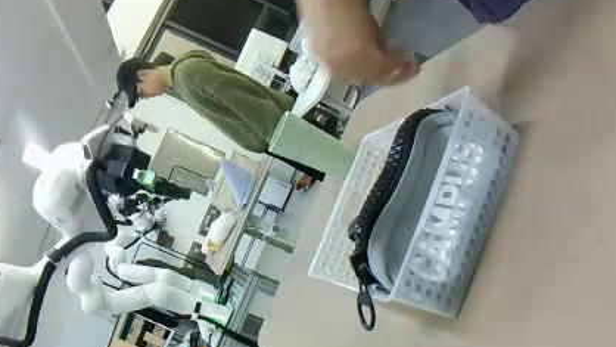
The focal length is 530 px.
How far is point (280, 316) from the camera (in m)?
1.059
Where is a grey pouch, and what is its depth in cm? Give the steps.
Pixel: (382, 231)
Edge pixels: (358, 289), (430, 110)
Apparent size = √((430 - 358)² + (289 - 110)²) = 193 px
Physical size ≈ 18.5 cm
Distance from the camera = focal length · physical size / apparent size = 530 · 18.5 / 193 = 50.8 cm
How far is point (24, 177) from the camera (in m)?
3.823
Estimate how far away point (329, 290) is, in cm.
84.3
